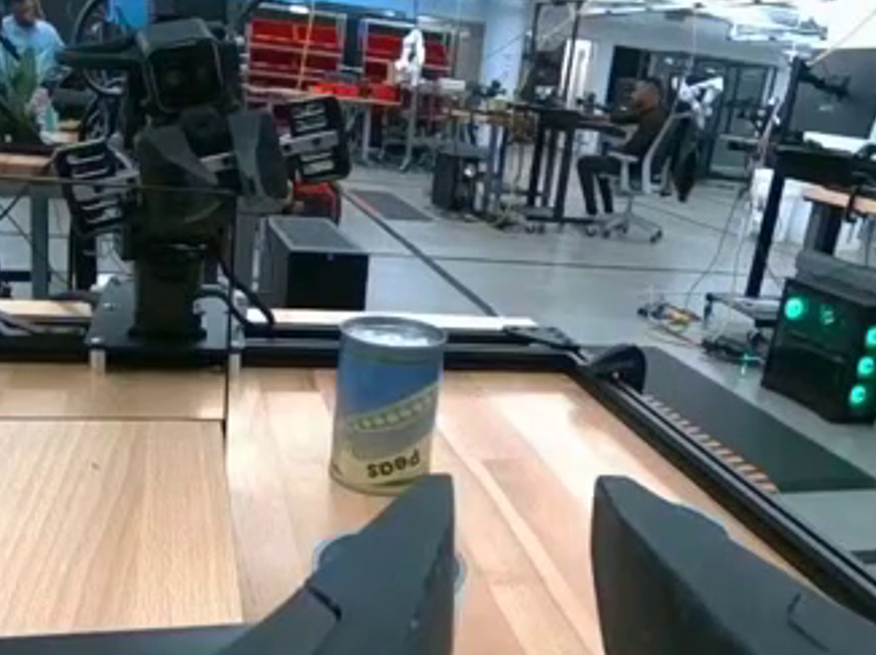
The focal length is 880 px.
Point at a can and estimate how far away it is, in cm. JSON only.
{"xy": [393, 347], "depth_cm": 53.0}
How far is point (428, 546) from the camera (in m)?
0.084
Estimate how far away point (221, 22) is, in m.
0.592
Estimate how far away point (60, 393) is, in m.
0.650
